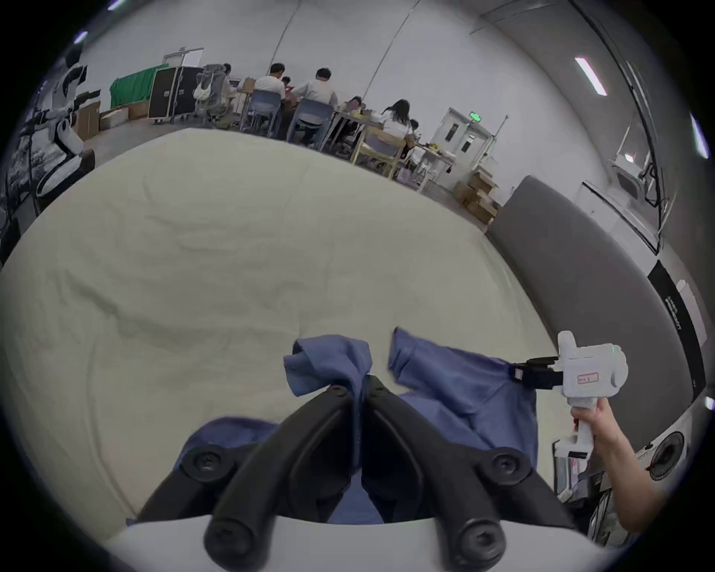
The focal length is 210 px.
Input: Based on this photo, what's the distance between the surface at (333, 208) and the surface at (405, 181), in centimeters? Roughly is fine. Format: JSON
Output: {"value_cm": 333}
Input: Based on this photo, what's the distance between the surface at (320, 265) and the surface at (377, 165), in centimeters? Roughly is fine. Format: JSON
Output: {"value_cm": 356}
Input: Based on this photo, what's the distance between the surface at (385, 132) and the surface at (523, 303), in centimeters? Roughly is fine. Format: JSON
Output: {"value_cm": 241}
Input: Tell me which of the surface at (377, 165) and the surface at (333, 208) sits nearer to the lens. Format: JSON
Output: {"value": "surface at (333, 208)"}
Input: What's the distance from my viewpoint to the surface at (405, 181), in centimeters? Roughly is fine. Format: JSON
Output: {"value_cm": 333}
